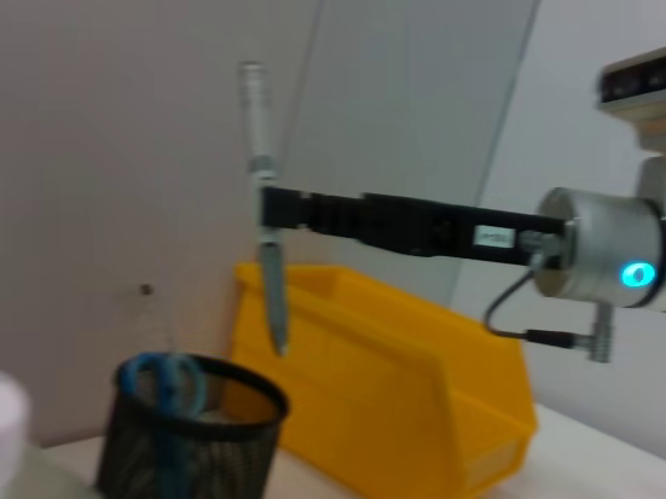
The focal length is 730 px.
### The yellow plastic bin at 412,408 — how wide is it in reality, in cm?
It measures about 23.6 cm.

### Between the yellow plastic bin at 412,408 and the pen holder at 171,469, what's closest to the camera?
The pen holder is in front.

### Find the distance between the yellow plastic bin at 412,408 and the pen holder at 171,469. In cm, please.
I'd say 19.6 cm.

